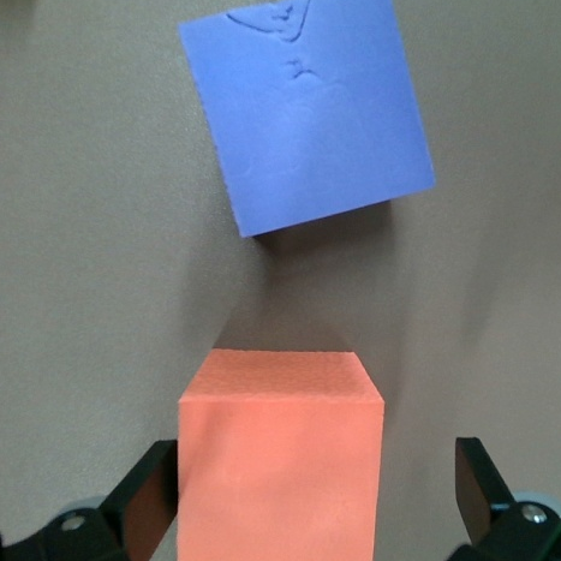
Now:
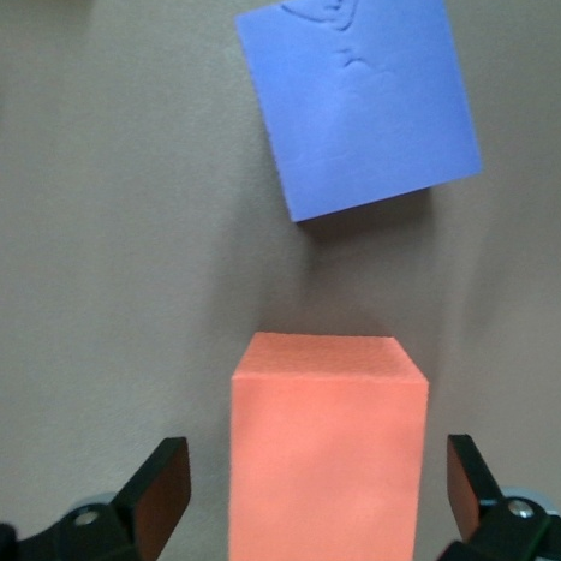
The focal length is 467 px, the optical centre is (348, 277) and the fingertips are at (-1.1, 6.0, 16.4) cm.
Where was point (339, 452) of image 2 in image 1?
[293, 475]
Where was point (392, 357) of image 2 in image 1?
[350, 374]
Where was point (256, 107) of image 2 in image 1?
[204, 119]
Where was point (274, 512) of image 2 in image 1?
[226, 539]
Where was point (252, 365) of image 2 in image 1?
[202, 387]
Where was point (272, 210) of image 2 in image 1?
[227, 223]
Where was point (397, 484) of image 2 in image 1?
[354, 505]
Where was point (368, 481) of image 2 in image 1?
[324, 503]
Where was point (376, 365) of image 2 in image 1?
[333, 384]
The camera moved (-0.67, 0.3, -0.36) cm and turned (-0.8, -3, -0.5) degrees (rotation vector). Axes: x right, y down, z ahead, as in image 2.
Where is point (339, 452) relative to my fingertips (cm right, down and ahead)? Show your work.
Match in image 1: (293, 475)
Lens distortion: small
Without the rotation = (293, 475) rotated by (0.8, 3, 0.5) degrees = (316, 466)
Shift in x = 316 - 339 = -23 px
Pixels from centre = 316 - 348 = -32 px
Depth = (focal length * move right - pixels from centre * move ahead) / shift = (467 * (-0.67) - (-32) * (-0.36)) / (-23) = (-312.89 - 11.52) / (-23) = -324.41 / (-23) = 14.1 cm
Right of the camera = (x - centre x) * depth / focal length = (339 - 348) * 14.1 / 467 = -0.3 cm
Down from the camera = (y - centre y) * depth / focal length = (452 - 277) * 14.1 / 467 = 5.3 cm
Offset = (right, down, depth) - fingertips = (-0.3, 5.3, 14.1) - (-1.1, 6.0, 16.4) = (0.8, -0.7, -2.3) cm
Is that point where the fingertips would close? yes
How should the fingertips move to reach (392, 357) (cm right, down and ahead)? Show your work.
Match in image 1: (350, 374)
Lens distortion: small
Without the rotation = (350, 374) rotated by (0.8, 3, 0.5) degrees = (374, 367)
Shift in x = 374 - 392 = -18 px
Pixels from centre = 374 - 348 = 26 px
Depth = (focal length * move right - pixels from centre * move ahead) / shift = (467 * (-0.67) - 26 * (-0.36)) / (-18) = (-312.89 - (-9.36)) / (-18) = -303.53 / (-18) = 16.9 cm
Right of the camera = (x - centre x) * depth / focal length = (392 - 348) * 16.9 / 467 = 1.6 cm
Down from the camera = (y - centre y) * depth / focal length = (357 - 277) * 16.9 / 467 = 2.9 cm
Offset = (right, down, depth) - fingertips = (1.6, 2.9, 16.9) - (-1.1, 6.0, 16.4) = (2.7, -3.1, 0.5) cm
Is that point where the fingertips would close? no
